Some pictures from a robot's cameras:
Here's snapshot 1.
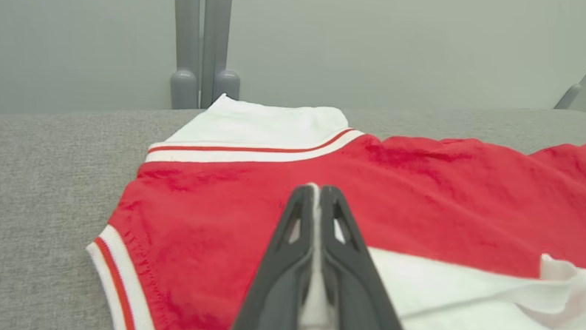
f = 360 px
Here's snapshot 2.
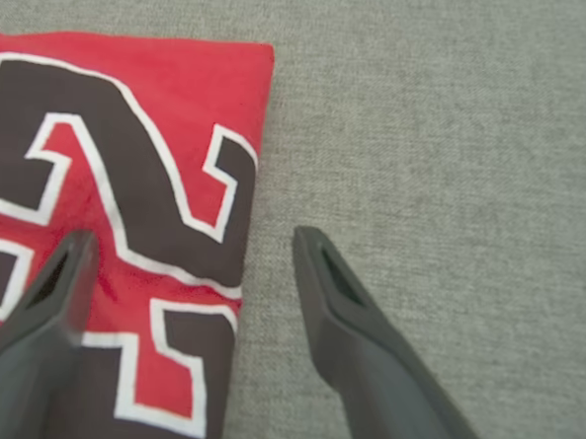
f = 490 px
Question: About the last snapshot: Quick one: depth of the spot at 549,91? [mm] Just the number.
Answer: 172

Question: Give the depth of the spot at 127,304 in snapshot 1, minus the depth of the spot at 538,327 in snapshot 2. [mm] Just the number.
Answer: 29

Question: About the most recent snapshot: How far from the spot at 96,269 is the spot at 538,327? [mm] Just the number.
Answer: 101

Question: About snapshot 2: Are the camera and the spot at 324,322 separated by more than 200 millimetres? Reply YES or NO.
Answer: NO.

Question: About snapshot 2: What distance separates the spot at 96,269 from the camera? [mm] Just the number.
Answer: 94

